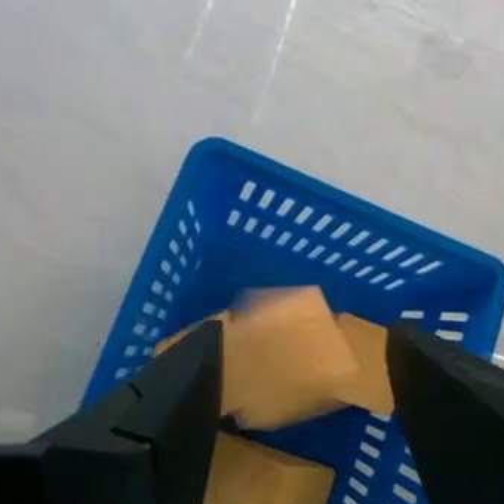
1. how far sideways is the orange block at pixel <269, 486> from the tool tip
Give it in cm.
1.1 cm to the left
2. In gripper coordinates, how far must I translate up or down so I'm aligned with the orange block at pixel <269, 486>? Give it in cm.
7.3 cm down
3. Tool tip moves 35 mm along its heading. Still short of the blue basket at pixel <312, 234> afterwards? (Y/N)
Y
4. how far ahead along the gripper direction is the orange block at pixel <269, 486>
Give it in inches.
1.2 in
